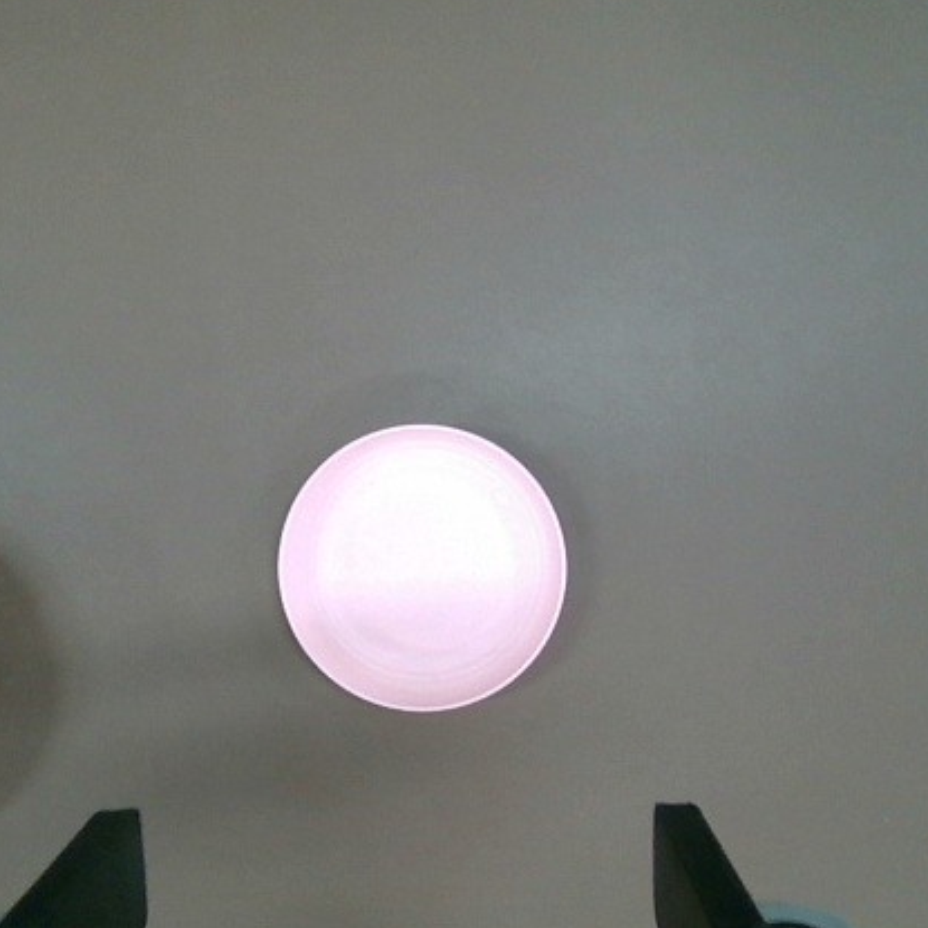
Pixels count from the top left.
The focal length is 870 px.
The estimated width of the pink plate is 19.5 cm.
The pink plate lies at roughly 60.8 cm from the camera.
